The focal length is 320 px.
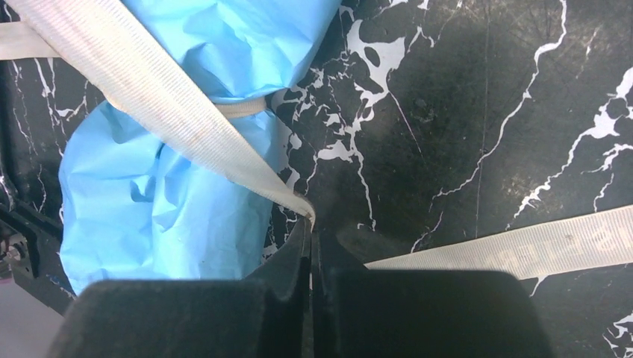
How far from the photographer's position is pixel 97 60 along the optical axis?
0.108m

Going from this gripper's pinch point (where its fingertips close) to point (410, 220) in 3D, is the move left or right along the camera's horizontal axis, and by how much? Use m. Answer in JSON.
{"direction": "right", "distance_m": 0.056}

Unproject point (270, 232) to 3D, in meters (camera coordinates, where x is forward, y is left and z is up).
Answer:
(0.206, 0.030, -0.032)

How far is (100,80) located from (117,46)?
1.4 centimetres

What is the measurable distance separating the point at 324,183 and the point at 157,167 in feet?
0.274

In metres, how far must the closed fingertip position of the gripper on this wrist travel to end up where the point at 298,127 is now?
0.053

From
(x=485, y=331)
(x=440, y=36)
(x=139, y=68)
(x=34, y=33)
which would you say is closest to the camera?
(x=485, y=331)

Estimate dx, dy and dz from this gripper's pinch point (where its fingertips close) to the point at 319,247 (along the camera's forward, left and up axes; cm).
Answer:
(-4.6, -0.8, -0.3)

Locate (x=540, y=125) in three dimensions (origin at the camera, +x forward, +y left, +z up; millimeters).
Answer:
(129, -90, 23)

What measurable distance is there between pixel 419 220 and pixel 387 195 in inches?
0.82

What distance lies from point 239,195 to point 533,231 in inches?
5.15

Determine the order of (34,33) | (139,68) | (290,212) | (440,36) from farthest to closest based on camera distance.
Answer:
(34,33) > (290,212) > (440,36) > (139,68)

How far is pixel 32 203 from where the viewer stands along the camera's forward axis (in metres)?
0.324

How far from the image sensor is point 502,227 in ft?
0.489

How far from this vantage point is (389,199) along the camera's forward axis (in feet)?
0.548

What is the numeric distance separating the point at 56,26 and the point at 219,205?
0.259 feet

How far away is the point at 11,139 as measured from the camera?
0.970ft

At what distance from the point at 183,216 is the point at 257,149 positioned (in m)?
0.042

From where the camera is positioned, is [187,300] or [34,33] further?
[34,33]

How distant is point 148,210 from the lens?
148 millimetres

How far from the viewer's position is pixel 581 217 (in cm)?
13.4

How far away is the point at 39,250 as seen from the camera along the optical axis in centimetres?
35.8

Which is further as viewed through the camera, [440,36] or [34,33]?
[34,33]

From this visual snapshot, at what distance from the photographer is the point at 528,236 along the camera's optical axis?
146 mm

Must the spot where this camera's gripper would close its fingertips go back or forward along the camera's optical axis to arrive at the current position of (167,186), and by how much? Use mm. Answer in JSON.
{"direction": "back", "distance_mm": 21}

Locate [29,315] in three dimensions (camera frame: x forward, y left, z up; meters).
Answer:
(0.427, 0.384, -0.177)
